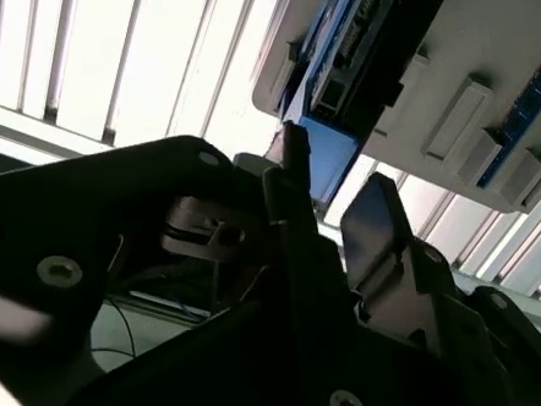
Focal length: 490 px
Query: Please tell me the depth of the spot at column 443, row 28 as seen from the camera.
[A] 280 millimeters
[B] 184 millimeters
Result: [A]
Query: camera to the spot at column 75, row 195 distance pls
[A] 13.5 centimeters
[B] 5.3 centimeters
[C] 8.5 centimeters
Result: [C]
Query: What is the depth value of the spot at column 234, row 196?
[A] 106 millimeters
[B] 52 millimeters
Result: [A]
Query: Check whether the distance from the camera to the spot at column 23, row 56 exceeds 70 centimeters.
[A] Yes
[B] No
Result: [B]
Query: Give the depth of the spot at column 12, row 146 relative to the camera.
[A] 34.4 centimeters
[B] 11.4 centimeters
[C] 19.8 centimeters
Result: [A]
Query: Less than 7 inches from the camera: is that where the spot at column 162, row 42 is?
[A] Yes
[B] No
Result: [B]
